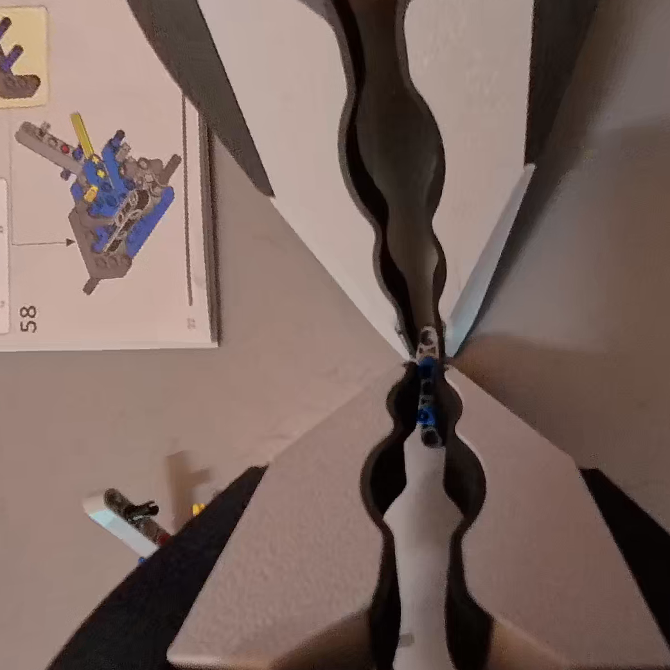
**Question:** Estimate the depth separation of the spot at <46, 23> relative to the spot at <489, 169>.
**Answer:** The gap is 4.0 inches.

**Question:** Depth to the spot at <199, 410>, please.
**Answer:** 7.7 inches, roughly.

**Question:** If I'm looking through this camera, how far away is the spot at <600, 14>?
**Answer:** 6.6 inches from the camera.

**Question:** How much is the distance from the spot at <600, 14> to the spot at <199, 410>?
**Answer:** Somewhere around 7.2 inches.

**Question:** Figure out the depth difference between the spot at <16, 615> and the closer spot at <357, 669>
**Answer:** Approximately 5.7 inches.

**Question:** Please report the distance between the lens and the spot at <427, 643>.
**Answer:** Its depth is about 6.3 inches.

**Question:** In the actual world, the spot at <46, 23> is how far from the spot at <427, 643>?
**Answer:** 10.0 inches or so.

